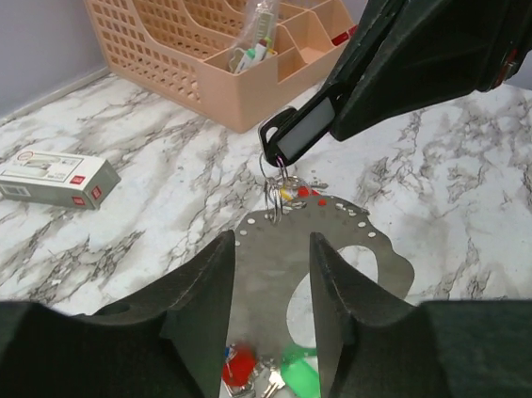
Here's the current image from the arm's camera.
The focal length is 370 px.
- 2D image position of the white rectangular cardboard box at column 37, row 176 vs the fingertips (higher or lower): higher
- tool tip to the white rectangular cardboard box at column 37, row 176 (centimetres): 37.1
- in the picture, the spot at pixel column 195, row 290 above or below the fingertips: below
